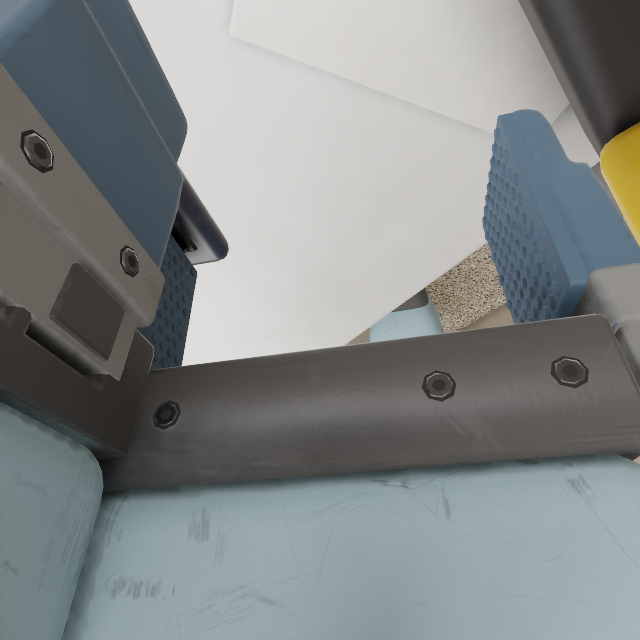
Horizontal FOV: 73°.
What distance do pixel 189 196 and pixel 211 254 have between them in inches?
1.00

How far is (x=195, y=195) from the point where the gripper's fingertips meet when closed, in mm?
39

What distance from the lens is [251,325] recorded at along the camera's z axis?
1.669 ft

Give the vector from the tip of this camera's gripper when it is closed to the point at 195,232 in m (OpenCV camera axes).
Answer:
(-0.040, 0.005, 0.012)

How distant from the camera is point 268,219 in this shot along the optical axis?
0.37 metres

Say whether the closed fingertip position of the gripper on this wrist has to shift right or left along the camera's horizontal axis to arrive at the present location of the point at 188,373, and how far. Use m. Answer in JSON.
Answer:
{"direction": "left", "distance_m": 0.023}

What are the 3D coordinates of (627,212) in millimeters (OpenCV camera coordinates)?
(134, -47, 187)

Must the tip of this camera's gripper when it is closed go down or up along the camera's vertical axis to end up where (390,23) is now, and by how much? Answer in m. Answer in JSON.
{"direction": "up", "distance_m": 0.134}

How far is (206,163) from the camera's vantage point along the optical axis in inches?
12.79

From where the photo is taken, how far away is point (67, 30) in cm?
6.3

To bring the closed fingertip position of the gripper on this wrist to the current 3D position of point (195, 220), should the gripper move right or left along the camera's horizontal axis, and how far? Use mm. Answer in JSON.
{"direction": "left", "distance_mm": 39}

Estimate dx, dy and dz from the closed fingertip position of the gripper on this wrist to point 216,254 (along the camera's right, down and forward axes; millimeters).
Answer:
(-36, 10, 23)

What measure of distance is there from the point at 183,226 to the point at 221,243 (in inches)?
0.62

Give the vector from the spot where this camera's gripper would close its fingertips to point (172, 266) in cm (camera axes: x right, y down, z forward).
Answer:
(-4.5, 1.7, 0.4)

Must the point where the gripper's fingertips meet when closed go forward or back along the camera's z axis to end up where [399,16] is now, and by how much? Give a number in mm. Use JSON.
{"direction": "forward", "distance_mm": 113}

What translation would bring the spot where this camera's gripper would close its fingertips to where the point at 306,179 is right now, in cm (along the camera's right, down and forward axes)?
(-1.1, -7.7, 21.1)

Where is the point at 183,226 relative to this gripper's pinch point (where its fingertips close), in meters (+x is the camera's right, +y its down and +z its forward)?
(-0.043, 0.004, 0.009)

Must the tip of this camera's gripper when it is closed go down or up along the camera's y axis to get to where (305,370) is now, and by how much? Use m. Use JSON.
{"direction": "down", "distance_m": 0.041}

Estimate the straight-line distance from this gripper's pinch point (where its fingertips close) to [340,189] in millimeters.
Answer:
231
